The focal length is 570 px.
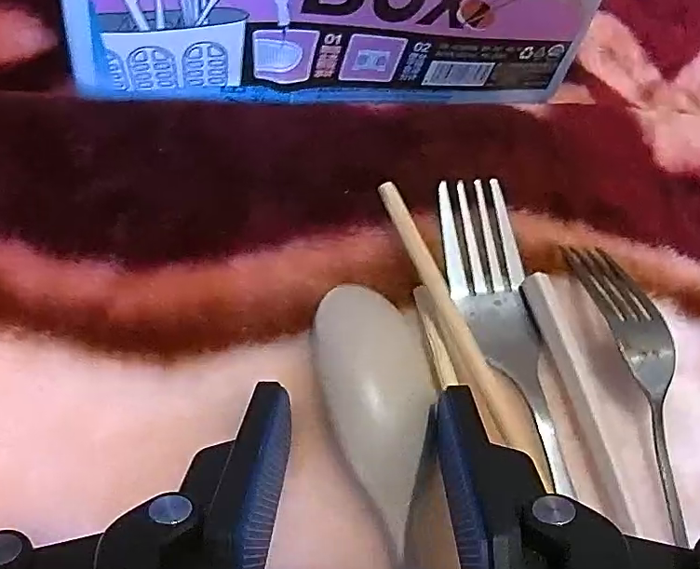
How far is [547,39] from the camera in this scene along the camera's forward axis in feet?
0.60

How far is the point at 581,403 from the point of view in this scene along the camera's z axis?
0.449 feet

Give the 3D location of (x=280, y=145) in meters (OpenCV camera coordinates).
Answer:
(-0.020, -0.040, 0.161)

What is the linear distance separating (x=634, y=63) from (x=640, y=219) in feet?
0.45

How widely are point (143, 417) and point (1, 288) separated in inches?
1.92

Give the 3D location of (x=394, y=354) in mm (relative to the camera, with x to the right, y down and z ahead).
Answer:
(10, 16, 128)

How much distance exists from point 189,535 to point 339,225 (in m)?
0.09

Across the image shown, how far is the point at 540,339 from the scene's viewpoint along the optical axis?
14.8 cm

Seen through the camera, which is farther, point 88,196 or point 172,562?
point 88,196

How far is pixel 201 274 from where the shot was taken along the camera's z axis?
0.448 ft

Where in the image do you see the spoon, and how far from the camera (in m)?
(372, 387), 0.121 m

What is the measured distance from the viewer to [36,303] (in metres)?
0.12

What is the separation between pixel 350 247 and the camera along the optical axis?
0.15m

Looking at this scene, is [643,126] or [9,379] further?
[643,126]

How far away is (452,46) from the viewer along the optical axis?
0.563 feet

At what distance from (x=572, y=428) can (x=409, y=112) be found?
0.11 m

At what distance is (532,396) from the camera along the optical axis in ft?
0.45

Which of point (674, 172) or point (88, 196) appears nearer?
point (88, 196)
